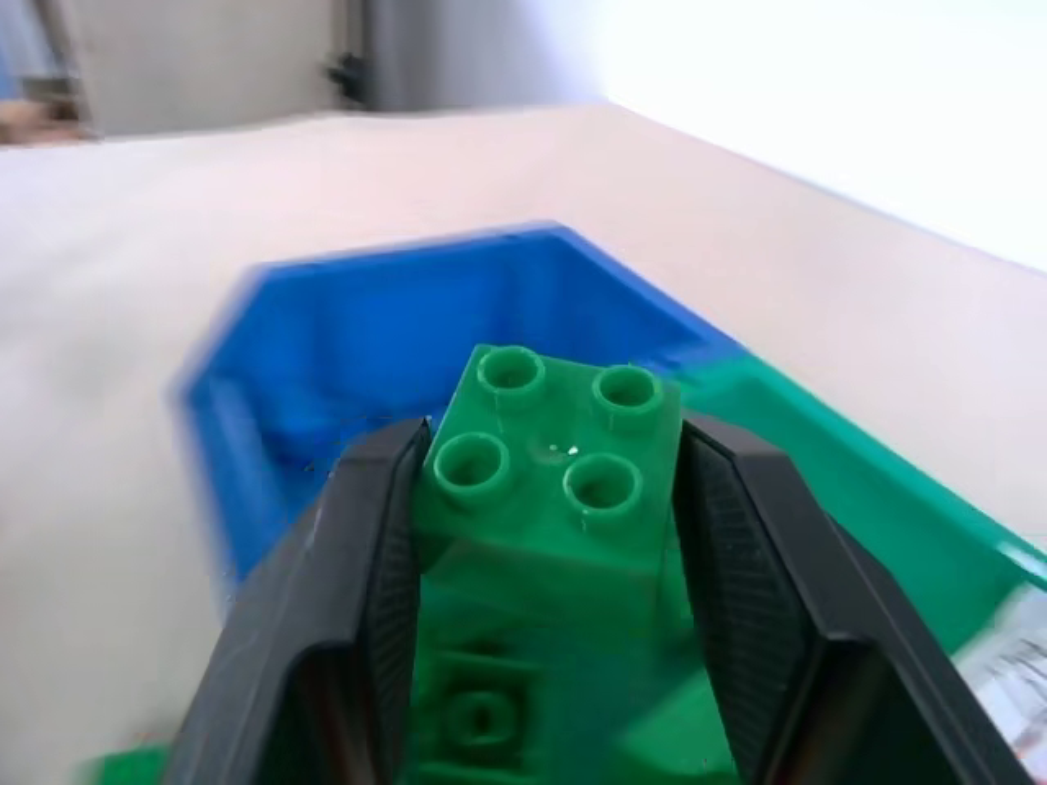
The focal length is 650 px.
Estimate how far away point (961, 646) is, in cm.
16.0
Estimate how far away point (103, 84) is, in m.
0.837
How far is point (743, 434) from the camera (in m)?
0.084
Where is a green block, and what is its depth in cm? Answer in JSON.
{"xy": [543, 491], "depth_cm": 8.1}
